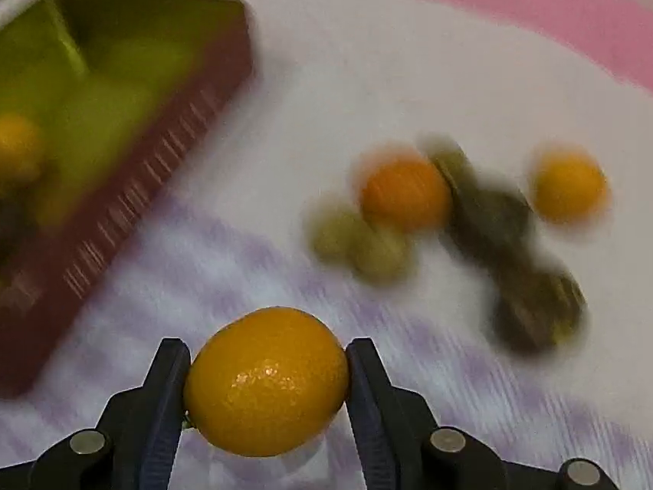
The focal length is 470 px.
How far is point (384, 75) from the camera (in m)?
0.266
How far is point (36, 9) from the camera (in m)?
0.285
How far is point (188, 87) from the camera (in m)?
0.206
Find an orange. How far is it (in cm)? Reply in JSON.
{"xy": [267, 383], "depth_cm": 10.1}
